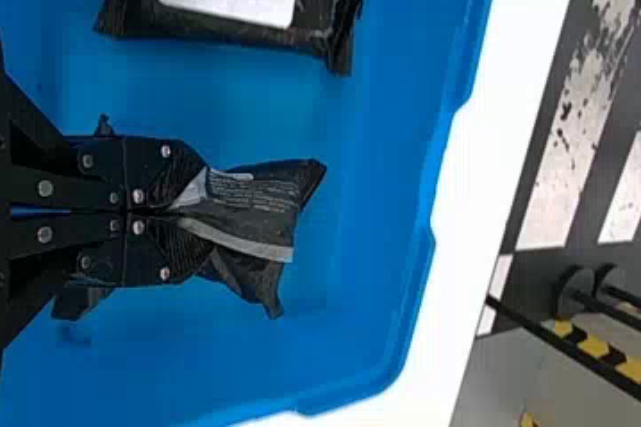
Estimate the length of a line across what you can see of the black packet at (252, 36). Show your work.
Physical span ≈ 12.5 cm
Edge pixels: (115, 36), (352, 36)
Span in pixels = 352 − 115 = 237 px
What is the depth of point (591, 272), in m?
2.14
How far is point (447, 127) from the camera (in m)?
0.23
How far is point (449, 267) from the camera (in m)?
0.38
